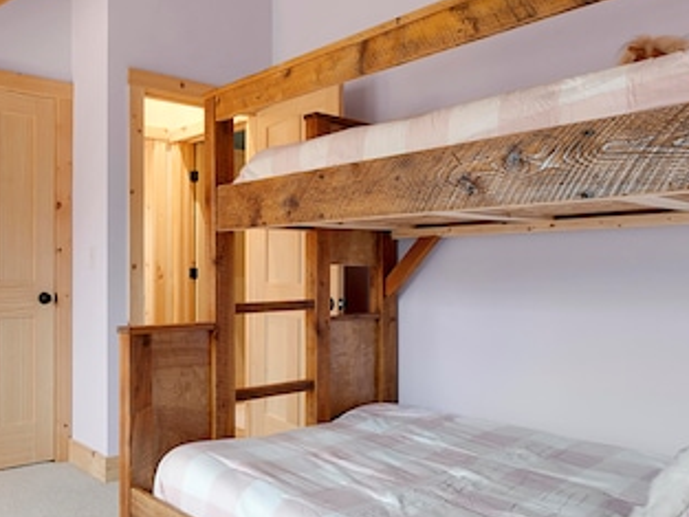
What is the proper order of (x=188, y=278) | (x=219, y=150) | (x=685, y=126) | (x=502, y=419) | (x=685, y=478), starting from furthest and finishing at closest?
(x=188, y=278)
(x=502, y=419)
(x=219, y=150)
(x=685, y=478)
(x=685, y=126)

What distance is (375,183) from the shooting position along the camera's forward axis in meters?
1.75

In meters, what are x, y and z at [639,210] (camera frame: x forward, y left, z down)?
(2.20, -0.91, -0.15)

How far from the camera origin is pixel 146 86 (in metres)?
3.35

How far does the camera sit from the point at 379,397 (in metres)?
2.99

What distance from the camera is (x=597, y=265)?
8.51 feet

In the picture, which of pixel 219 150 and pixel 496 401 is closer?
pixel 219 150

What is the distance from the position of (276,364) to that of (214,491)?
1909 mm

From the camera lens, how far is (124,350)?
203 centimetres

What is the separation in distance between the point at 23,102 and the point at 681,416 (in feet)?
11.1

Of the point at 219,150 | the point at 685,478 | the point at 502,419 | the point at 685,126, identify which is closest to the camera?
the point at 685,126

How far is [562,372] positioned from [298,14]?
2.54m

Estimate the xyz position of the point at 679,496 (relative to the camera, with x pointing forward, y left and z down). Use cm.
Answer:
(156, -73, 54)

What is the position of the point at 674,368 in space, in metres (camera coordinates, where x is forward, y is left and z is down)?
(2.41, -1.11, 0.39)

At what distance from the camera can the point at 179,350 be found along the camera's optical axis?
7.28ft

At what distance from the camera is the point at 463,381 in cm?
294

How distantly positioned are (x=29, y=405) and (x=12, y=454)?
0.90 ft

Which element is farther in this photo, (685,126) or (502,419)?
(502,419)

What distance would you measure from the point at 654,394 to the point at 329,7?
101 inches

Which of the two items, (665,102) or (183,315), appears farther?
(183,315)

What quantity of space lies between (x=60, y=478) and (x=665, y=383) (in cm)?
276

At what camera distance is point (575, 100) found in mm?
1470

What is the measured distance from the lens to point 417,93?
319 cm
